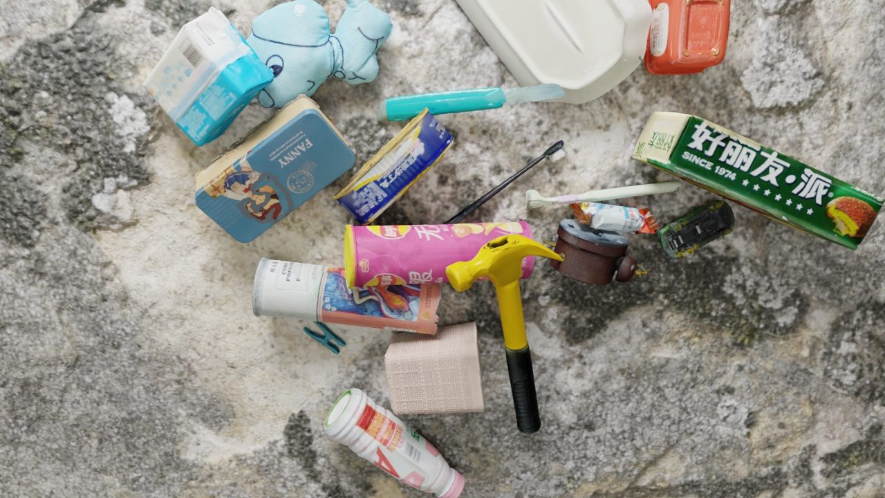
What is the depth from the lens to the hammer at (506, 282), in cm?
74.1
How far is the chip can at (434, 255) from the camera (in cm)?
72.4
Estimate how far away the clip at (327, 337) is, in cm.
79.9
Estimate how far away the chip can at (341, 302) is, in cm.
75.6
